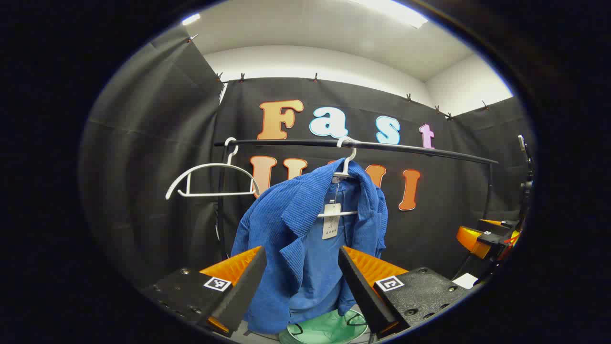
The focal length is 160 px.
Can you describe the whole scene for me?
A blue garment with a tag hangs on a white hanger from a dark rail, with an empty white hanger beside it. Behind them is a black curtain decorated with colourful letters, and the orange and black jaws of a gripper reach in from below.
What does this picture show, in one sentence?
A fisheye view of a blue garment hanging on a rail in front of a black curtain with colourful letters, with a gripper's jaws in the foreground.
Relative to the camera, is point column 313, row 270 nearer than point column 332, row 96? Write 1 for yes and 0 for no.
1
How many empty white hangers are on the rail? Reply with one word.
One
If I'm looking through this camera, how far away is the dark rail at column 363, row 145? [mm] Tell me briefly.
The distance between the lens and the dark rail at column 363, row 145 is 314mm.
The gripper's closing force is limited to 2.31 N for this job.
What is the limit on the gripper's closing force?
2.31 N
